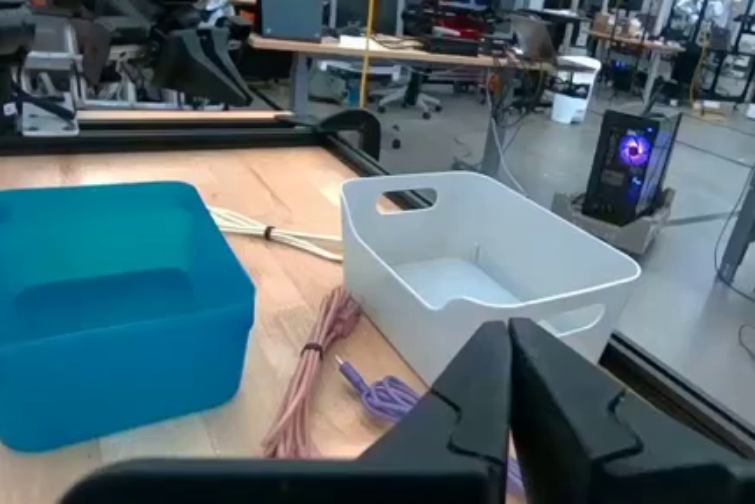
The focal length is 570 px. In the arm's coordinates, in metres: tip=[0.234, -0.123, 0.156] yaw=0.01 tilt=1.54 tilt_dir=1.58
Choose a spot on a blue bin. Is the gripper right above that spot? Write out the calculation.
Blue bin: at (132, 304)
Going straight down, the gripper lands: below the picture
Offset right in the picture ≈ -0.208 m
Offset up in the picture ≈ 0.240 m
Picture right, in the arm's axes = (cos(yaw), sin(yaw)) = (cos(0.01), sin(0.01)) = (1.000, 0.010)
Picture up, in the arm's axes = (-sin(yaw), cos(yaw)) = (-0.010, 1.000)
Move = offset right · picture right + offset up · picture up = -0.208 · (1.000, 0.010) + 0.240 · (-0.010, 1.000) = (-0.210, 0.238) m
New position = tip + move = (0.234, -0.123) + (-0.210, 0.238) = (0.024, 0.115) m
Length of the move = √((-0.210)² + 0.238²) = 0.317 m
Lined up (within 0.02 m)? 0.317 ≥ 0.02, so no
